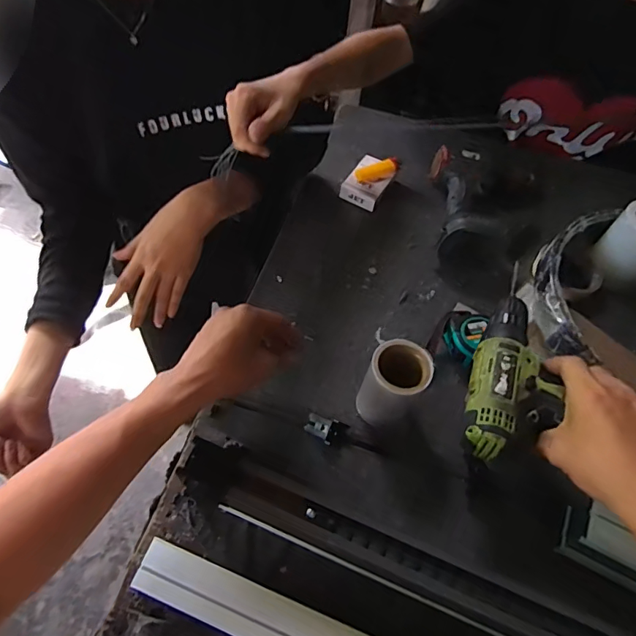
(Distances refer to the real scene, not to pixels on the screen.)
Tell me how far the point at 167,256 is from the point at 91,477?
0.29 m

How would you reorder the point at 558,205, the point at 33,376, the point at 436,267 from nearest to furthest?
the point at 33,376
the point at 436,267
the point at 558,205

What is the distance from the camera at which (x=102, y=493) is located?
1.242 ft

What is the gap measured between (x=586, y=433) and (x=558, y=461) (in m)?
0.04

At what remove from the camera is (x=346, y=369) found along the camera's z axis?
0.59 meters

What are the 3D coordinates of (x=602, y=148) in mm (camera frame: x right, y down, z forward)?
(506, -302, 867)

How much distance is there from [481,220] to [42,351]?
0.60m

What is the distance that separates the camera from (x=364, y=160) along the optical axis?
2.580ft

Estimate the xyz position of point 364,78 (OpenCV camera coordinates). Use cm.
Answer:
(6.2, -32.3, 64.2)

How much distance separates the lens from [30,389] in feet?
1.84

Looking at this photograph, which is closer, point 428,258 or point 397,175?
point 428,258

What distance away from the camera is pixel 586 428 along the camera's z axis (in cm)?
39.5

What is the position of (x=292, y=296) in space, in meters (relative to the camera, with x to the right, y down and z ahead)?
(-0.035, -0.029, 0.628)

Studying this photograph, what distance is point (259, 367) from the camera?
46.4cm

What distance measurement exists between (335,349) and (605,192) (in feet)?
1.95

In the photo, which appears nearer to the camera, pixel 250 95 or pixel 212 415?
pixel 250 95

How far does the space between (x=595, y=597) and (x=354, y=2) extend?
4.177ft

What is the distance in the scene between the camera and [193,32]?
1.772 ft

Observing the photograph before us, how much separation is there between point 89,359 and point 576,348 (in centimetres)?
189.1

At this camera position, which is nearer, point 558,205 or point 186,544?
point 186,544

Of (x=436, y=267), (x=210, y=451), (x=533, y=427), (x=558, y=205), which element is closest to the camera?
(x=533, y=427)

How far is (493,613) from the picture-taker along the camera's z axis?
0.40 m

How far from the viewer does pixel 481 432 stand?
0.43m
